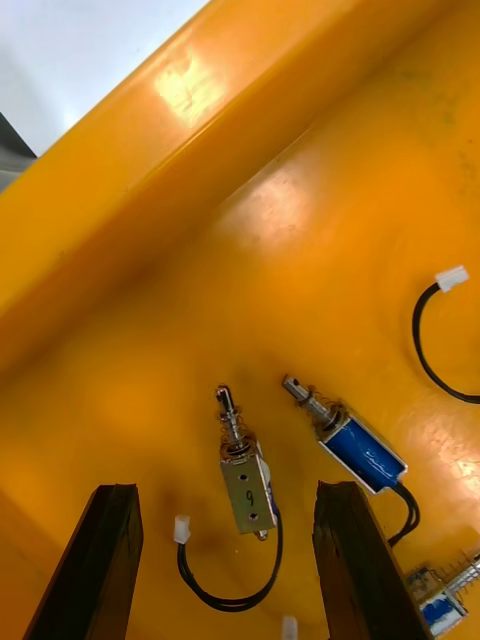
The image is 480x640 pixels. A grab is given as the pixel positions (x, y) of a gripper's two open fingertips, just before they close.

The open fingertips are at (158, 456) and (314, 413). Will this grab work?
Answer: No

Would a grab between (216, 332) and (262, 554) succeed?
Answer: Yes

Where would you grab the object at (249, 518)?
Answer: [[192, 458], [293, 440]]

